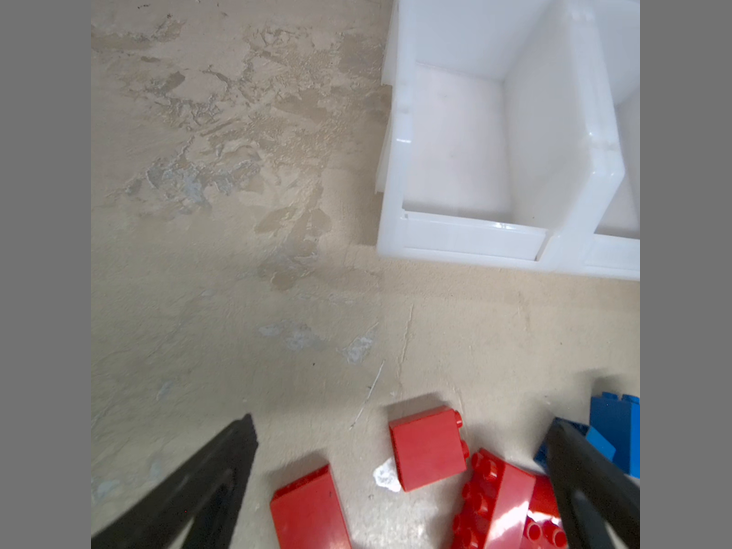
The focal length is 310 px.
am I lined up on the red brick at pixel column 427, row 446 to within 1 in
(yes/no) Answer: no
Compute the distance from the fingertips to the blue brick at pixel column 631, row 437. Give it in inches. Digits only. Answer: 6.8
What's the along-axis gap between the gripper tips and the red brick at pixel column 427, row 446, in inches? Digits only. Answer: 2.1
